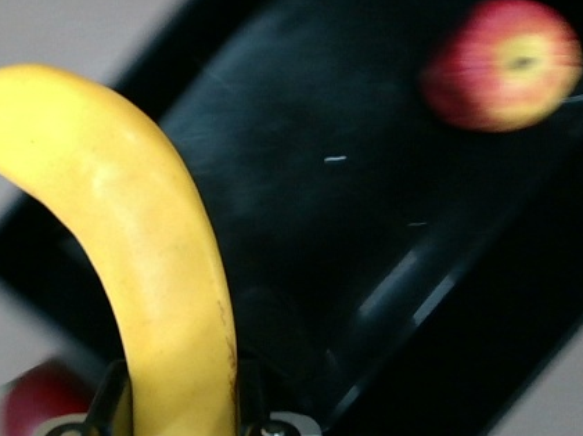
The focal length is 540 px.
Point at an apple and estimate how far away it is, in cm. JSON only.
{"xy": [510, 64], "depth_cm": 27.6}
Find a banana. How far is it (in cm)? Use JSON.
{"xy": [57, 133], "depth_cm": 13.2}
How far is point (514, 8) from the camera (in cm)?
27.8
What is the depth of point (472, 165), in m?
0.345
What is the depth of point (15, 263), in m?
0.257
